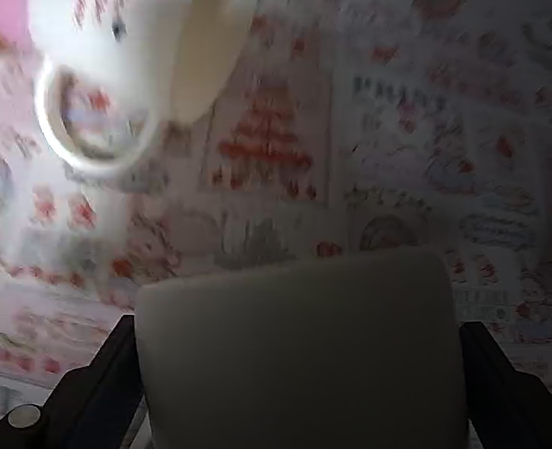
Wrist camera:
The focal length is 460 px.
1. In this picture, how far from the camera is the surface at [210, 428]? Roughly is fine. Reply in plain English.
Looks like 9 cm.
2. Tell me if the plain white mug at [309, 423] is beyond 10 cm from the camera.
no
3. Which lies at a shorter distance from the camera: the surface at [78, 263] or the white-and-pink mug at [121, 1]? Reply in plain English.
The closer one is the white-and-pink mug at [121, 1].
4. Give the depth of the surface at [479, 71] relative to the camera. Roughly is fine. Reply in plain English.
Its depth is about 23 cm.
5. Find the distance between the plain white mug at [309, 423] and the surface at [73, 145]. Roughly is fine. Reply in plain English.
Somewhere around 14 cm.
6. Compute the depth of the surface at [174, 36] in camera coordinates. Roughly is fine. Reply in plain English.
The depth is 13 cm.
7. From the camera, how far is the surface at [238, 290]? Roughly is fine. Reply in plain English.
Approximately 9 cm.
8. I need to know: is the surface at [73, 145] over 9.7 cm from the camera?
yes
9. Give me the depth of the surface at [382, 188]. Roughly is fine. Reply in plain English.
It's about 20 cm away.
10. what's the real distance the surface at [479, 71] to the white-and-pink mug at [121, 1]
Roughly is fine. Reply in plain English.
That's roughly 20 cm.
